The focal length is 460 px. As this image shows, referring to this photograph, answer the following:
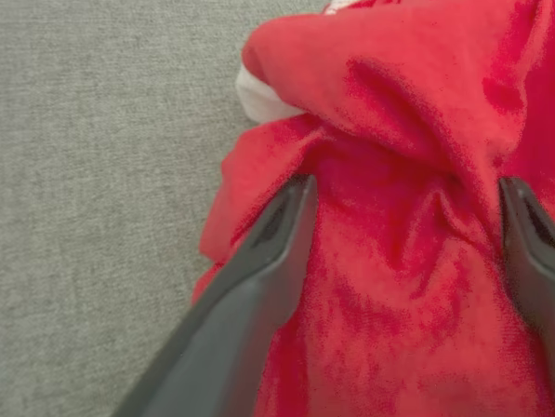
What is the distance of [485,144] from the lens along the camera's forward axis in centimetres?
8.8

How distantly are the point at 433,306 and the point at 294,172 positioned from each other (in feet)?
0.138

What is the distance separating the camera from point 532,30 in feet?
0.316

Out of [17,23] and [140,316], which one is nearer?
[140,316]

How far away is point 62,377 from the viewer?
127mm

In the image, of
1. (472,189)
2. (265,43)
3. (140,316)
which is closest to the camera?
(472,189)

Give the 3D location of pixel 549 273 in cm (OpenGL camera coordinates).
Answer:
(4.6, -1.1, -7.0)

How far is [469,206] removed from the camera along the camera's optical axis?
0.092 m

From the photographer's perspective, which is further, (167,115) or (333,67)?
(167,115)

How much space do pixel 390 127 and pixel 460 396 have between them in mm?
54

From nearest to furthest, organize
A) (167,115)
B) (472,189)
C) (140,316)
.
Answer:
(472,189) < (140,316) < (167,115)

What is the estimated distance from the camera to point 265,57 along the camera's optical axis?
0.109m

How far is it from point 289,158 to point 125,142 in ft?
0.255

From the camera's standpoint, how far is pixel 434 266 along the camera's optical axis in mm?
91

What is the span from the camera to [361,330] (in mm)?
90

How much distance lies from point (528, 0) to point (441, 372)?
0.295 ft

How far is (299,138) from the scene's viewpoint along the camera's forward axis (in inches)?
4.10

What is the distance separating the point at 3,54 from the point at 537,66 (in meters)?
0.173

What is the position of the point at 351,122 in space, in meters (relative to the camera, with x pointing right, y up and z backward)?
(0.015, 0.018, -0.093)

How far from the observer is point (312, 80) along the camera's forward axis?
0.098 metres

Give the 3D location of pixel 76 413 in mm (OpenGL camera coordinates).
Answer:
(-46, -48, -124)

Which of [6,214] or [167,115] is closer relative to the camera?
[6,214]
